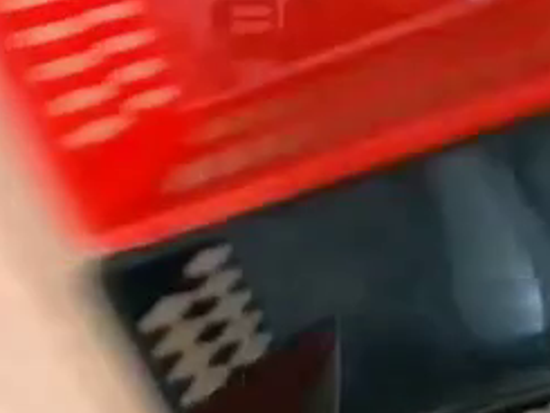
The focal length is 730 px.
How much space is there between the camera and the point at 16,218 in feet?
0.683

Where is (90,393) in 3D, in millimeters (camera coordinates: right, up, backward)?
(-54, -57, -227)

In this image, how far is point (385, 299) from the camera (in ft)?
0.662

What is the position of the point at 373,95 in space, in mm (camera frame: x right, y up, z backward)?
(21, 23, -148)

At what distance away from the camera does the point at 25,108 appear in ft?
0.447

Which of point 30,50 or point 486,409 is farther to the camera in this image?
point 486,409

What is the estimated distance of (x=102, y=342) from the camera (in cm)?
22.0

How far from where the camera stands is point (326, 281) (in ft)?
0.662

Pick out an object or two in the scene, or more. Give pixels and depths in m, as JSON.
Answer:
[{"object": "black tray", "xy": [506, 328], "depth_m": 0.200}]

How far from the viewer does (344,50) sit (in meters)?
0.175

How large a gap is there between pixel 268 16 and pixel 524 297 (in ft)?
0.336

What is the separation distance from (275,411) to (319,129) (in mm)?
80

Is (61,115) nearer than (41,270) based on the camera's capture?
Yes

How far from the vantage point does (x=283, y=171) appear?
0.445 ft

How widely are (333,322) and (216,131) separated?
0.232 feet

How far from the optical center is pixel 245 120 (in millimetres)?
165

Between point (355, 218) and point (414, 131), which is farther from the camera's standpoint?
point (355, 218)

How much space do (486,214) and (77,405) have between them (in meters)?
0.136
